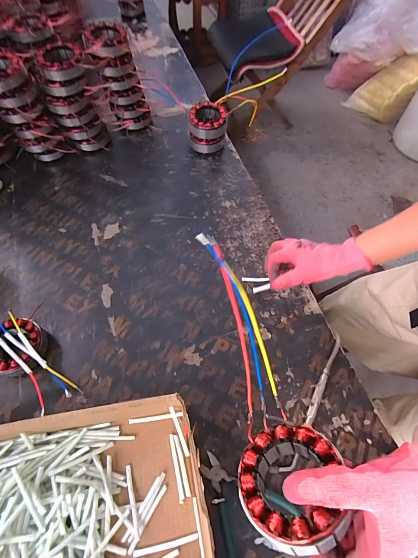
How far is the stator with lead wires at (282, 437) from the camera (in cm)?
27.6
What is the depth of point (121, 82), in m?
0.616
